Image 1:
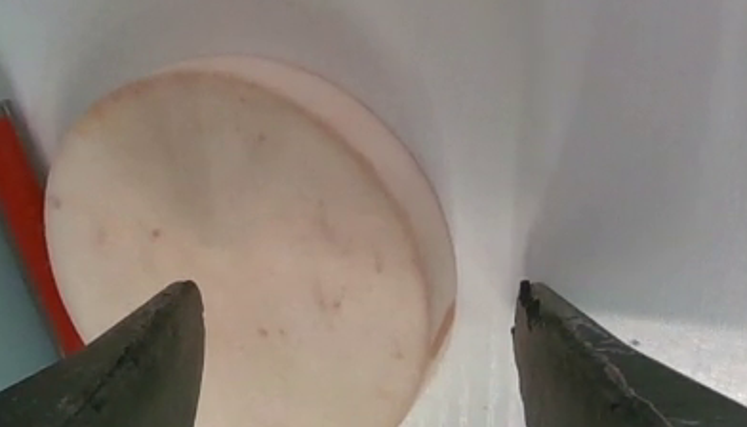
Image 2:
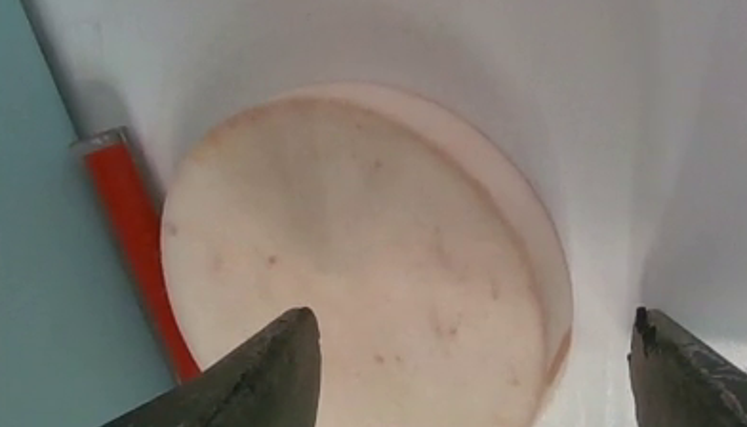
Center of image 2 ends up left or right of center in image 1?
Left.
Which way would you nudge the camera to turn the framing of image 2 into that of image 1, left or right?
Right.
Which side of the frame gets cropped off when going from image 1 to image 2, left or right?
Right.
